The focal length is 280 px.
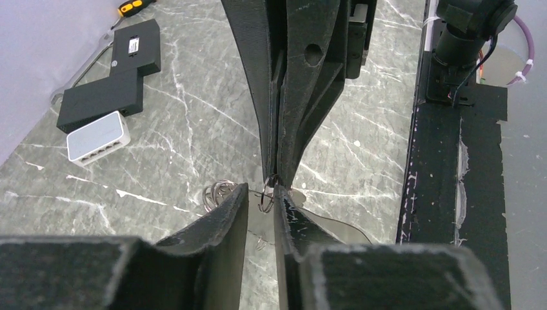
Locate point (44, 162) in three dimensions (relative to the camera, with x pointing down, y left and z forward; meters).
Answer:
(0.011, 0.428, 0.517)

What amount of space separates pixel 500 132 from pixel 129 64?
0.672 m

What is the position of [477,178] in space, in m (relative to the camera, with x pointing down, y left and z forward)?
(0.029, -0.275, 0.369)

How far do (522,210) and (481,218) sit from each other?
51 mm

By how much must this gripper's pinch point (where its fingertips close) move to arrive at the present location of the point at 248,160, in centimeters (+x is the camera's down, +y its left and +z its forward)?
(-1.2, 3.4, 29.7)

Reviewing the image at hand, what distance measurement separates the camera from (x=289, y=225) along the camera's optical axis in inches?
3.54

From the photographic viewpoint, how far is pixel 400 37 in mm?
525

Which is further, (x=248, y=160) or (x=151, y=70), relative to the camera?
(x=151, y=70)

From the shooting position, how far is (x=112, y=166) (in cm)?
48.6

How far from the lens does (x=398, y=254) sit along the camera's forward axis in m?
0.033

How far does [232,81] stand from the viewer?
0.537 metres

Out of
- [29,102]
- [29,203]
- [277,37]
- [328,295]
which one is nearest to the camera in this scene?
[328,295]

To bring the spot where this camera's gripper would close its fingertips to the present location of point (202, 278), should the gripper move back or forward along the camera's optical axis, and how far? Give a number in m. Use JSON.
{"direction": "back", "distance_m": 0.098}

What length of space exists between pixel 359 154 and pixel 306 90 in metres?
0.314

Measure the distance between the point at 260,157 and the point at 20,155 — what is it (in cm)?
47.7

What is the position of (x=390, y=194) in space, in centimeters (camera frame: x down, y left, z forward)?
(5.1, -16.3, 38.4)

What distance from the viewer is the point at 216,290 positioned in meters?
0.062

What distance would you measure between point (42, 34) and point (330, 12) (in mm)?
700

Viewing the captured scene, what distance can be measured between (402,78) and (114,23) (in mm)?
696

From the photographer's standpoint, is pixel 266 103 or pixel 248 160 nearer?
pixel 266 103

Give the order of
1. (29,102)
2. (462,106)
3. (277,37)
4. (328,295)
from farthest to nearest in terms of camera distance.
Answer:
(29,102) > (462,106) > (277,37) > (328,295)

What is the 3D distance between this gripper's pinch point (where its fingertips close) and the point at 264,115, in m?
0.039

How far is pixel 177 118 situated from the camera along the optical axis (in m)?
0.514

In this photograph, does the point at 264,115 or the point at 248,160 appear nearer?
the point at 264,115

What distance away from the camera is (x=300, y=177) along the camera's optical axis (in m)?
0.416

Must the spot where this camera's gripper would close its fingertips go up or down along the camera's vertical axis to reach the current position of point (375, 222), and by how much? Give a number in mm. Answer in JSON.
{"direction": "down", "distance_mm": 70}

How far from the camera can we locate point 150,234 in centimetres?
41.3
